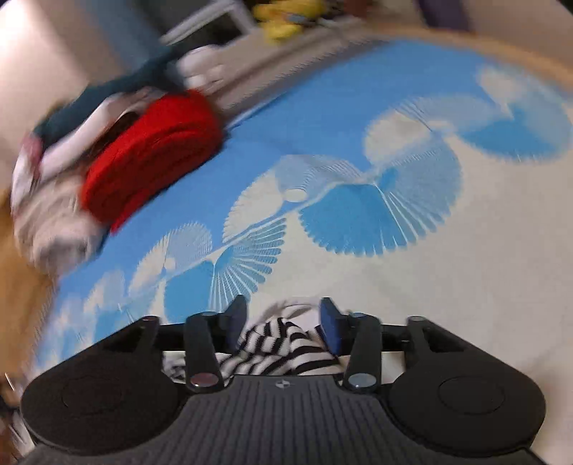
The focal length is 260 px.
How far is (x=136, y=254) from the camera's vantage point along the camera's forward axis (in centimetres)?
67.1

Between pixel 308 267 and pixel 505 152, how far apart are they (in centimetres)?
33.6

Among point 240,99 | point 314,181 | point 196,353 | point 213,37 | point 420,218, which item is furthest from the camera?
point 213,37

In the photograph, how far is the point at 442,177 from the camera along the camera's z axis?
31.5 cm

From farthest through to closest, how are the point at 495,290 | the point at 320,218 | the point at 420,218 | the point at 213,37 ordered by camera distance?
1. the point at 213,37
2. the point at 320,218
3. the point at 420,218
4. the point at 495,290

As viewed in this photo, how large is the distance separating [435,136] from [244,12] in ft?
6.262

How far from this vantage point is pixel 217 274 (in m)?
0.436

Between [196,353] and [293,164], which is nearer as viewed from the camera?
[196,353]

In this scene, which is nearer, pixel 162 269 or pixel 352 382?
pixel 352 382

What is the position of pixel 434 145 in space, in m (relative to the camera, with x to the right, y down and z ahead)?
(0.237, -0.147, 0.358)

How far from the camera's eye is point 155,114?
75.9 cm

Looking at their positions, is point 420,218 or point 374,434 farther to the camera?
point 420,218

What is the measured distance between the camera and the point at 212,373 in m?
0.060

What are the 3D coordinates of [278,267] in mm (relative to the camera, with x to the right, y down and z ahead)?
(-4, 38, 371)

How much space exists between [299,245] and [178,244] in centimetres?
31.7

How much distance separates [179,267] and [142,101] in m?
0.686

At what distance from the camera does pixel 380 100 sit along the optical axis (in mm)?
523

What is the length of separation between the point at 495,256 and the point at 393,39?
1.014m

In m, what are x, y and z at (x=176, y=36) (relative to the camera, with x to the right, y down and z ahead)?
(-0.784, -1.508, 1.476)

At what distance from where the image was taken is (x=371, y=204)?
35.5 centimetres

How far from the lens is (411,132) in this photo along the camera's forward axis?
0.405 meters

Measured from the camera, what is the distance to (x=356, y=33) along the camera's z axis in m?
0.948

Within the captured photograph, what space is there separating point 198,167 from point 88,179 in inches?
17.24
